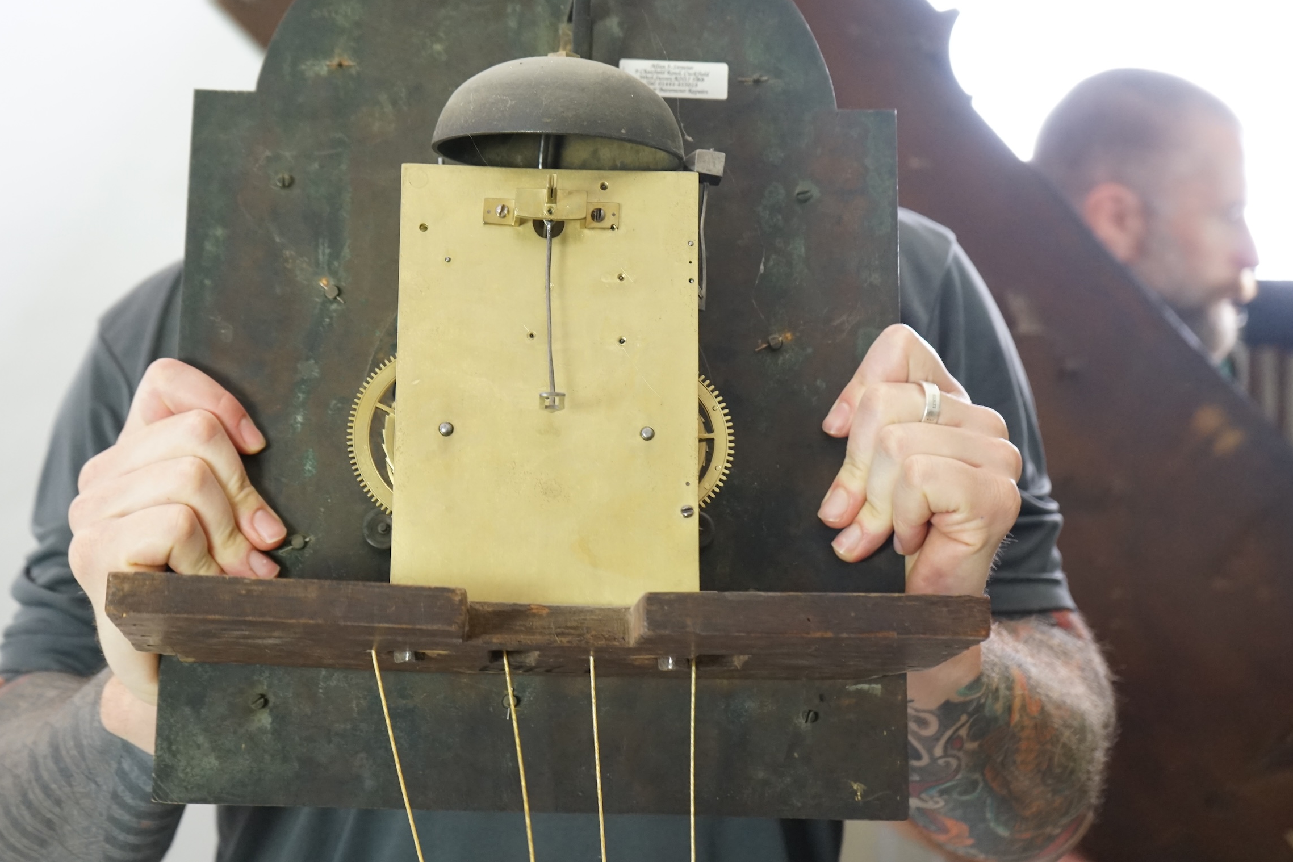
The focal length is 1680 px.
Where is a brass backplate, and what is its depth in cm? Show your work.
Location: (495, 375)
Endpoints: (543, 174), (552, 602)
Size in pixels = √((552 − 543)² + (602 − 174)²) = 428 px
Real size ≈ 17.0 cm
Distance = focal length × real size / size in pixels = 1680 × 17.0 / 428 = 66.7 cm
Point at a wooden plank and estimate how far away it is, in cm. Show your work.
Location: (538, 630)
Endpoints: (107, 609), (983, 637)
Size in pixels = √((983 − 107)² + (637 − 609)²) = 876 px
Real size ≈ 32.4 cm
Distance = focal length × real size / size in pixels = 1680 × 32.4 / 876 = 62.1 cm
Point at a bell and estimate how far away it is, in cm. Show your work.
Location: (559, 118)
Endpoints: (442, 112), (682, 133)
Size in pixels = √((682 − 442)² + (133 − 112)²) = 241 px
Real size ≈ 9.6 cm
Distance = focal length × real size / size in pixels = 1680 × 9.6 / 241 = 66.9 cm
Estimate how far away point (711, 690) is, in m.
0.73
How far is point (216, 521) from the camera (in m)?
0.70
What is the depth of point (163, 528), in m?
0.69
